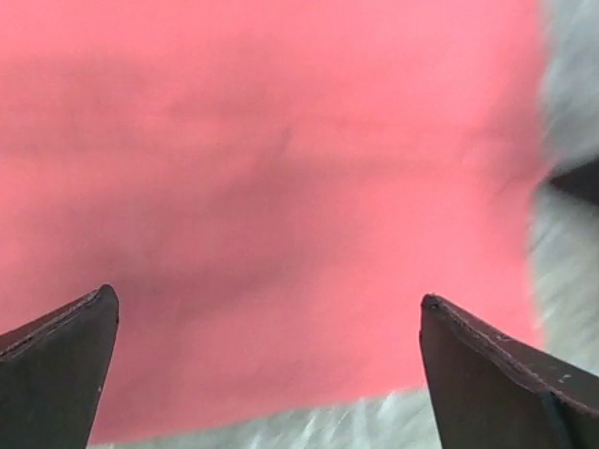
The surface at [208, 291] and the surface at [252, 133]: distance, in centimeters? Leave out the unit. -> 7.5
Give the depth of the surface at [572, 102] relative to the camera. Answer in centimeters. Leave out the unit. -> 36.9
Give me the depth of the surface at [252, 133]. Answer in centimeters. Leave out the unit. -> 24.4
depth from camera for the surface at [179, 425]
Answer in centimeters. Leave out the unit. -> 23.4
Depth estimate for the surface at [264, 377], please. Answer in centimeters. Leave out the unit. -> 25.6
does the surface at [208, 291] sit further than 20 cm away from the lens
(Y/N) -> Y
